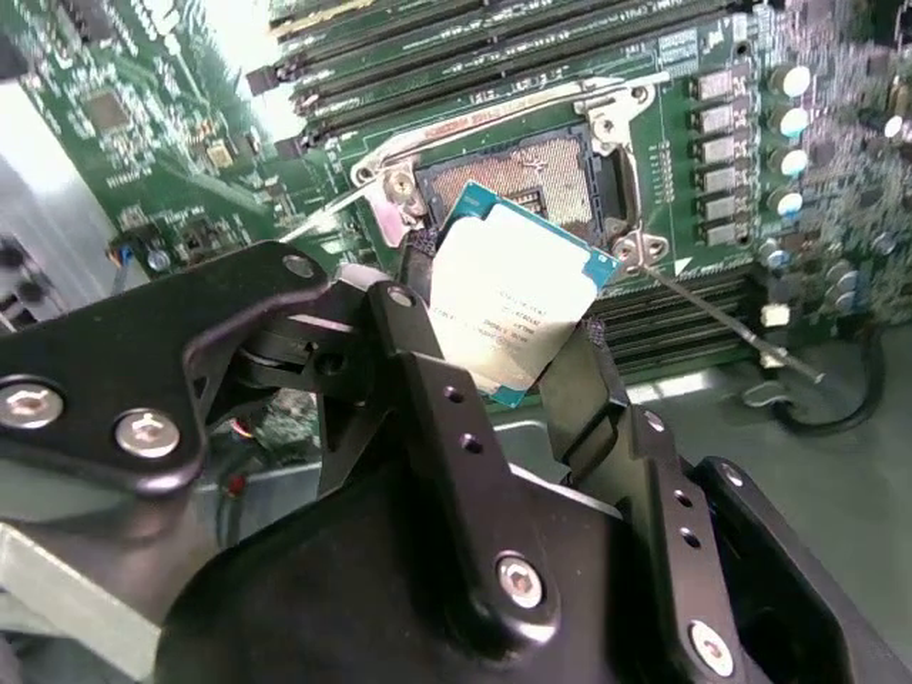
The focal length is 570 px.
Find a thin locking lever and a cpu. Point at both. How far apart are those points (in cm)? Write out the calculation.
Thin locking lever: at (711, 307), depth ≈ 21.9 cm
Cpu: at (516, 304), depth ≈ 14.8 cm
Offset across the image ≈ 8.4 cm
Depth offset = 21.9 - 14.8 = 7.1 cm
Distance = √(offset across the image² + depth offset²) = √(8.4² + 7.1²) = 11.0 cm
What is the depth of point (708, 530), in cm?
8.9
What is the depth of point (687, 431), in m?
0.222
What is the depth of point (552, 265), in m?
0.144
